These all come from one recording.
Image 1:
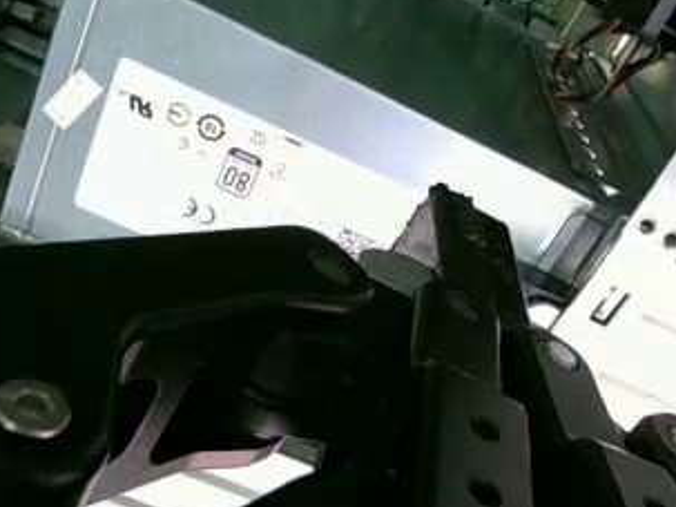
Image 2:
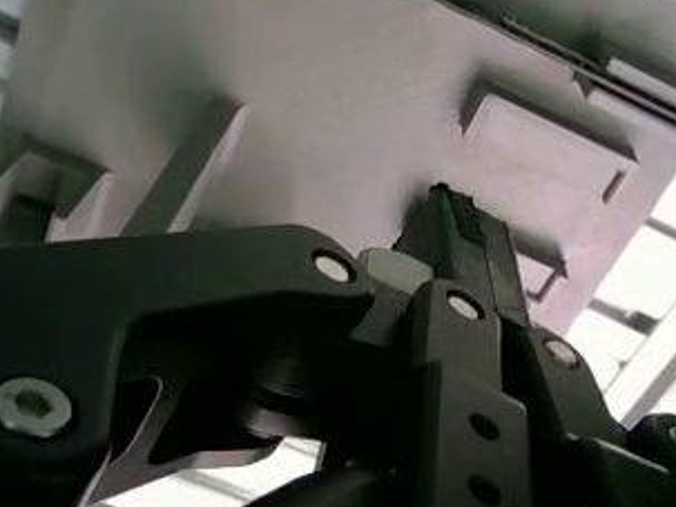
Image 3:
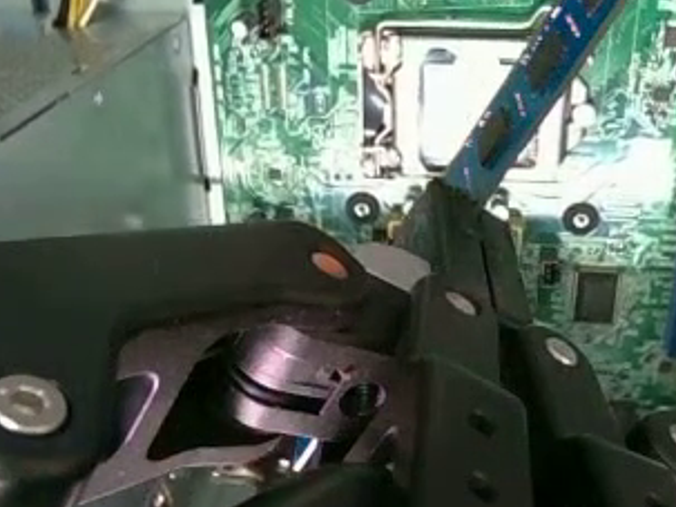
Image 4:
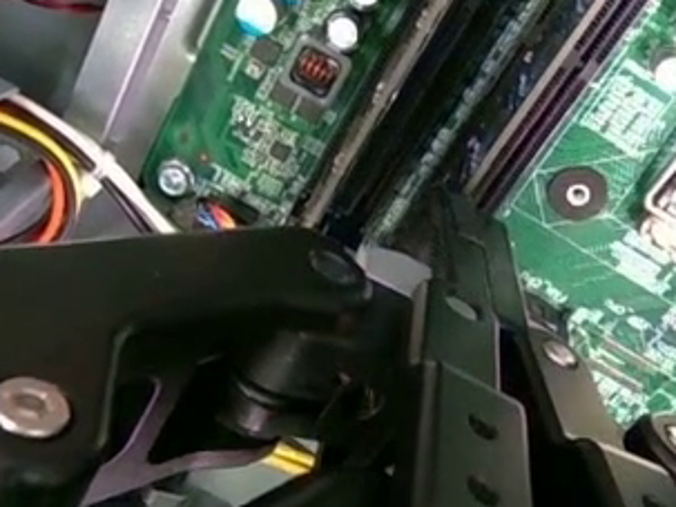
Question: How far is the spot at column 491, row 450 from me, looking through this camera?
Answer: 9.0 cm.

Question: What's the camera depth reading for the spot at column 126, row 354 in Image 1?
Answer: 8.8 cm.

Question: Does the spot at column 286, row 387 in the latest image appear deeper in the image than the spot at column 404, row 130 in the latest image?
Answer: No.

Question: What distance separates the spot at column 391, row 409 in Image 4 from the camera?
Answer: 9.9 cm.

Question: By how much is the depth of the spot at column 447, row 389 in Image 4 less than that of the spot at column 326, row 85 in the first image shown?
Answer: 11.4 cm.

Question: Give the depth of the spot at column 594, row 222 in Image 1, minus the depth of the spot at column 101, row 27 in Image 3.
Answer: -6.9 cm.

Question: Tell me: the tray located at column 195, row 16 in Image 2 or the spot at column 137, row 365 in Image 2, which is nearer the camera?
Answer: The spot at column 137, row 365 in Image 2.

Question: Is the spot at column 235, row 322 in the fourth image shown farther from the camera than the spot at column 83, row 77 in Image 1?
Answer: No.

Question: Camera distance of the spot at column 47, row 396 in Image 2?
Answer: 7.7 cm.

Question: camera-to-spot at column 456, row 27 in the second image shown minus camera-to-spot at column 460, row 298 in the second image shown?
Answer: 15.5 cm.

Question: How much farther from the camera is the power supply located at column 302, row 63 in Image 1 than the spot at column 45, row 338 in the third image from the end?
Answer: 12.4 cm.

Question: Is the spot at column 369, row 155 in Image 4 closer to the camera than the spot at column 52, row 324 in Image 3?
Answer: No.

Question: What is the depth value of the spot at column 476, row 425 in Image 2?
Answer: 9.5 cm.

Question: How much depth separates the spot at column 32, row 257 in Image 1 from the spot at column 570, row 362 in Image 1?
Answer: 2.9 cm.

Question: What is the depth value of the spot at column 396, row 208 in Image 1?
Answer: 22.3 cm.

